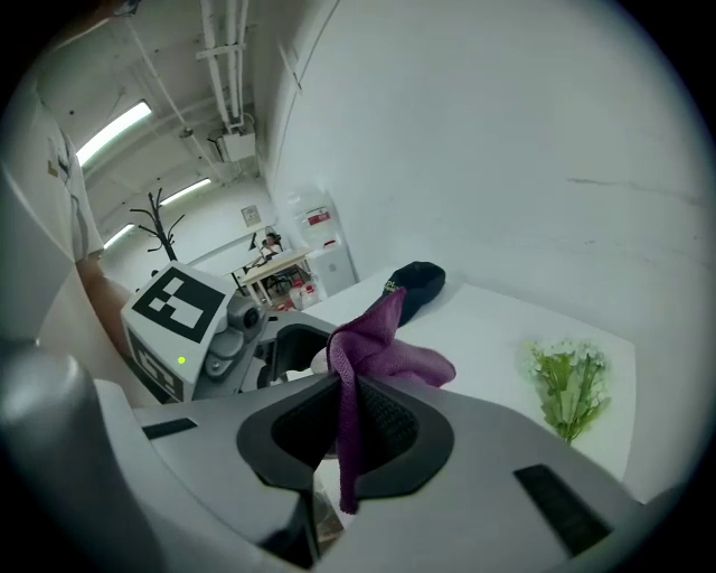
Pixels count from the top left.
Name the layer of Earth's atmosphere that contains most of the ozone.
The stratosphere
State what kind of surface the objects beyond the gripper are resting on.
They are resting on a plain white tabletop beside a white wall.
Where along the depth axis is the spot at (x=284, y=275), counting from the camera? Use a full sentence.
From where the picture was taken, the spot at (x=284, y=275) is about 3.386m away.
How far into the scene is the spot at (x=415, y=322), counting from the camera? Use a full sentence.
The camera depth at the spot at (x=415, y=322) is 0.428m.
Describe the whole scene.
A grey gripper with black jaws holds a piece of purple fabric over a white table. A dark, soft-looking item and a bunch of pale flowers with green leaves also lie on the table. On the left are a second device with black-and-white square markers and part of a person, with a room with ceiling lights, a coat stand and a desk behind.
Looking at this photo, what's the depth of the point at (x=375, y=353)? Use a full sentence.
Seen from the camera, the point at (x=375, y=353) lies at a depth of 0.116m.
